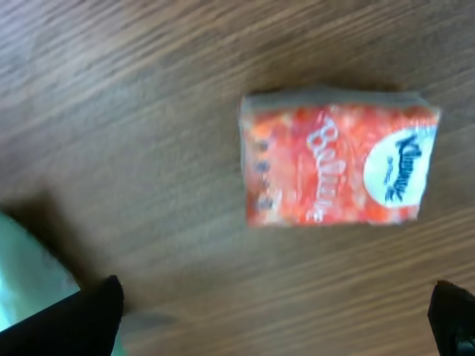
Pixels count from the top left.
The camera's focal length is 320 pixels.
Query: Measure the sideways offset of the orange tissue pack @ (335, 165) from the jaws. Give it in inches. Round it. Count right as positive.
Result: 1
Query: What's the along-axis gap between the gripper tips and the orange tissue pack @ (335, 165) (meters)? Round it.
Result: 0.04
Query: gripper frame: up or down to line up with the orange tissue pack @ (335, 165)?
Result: up
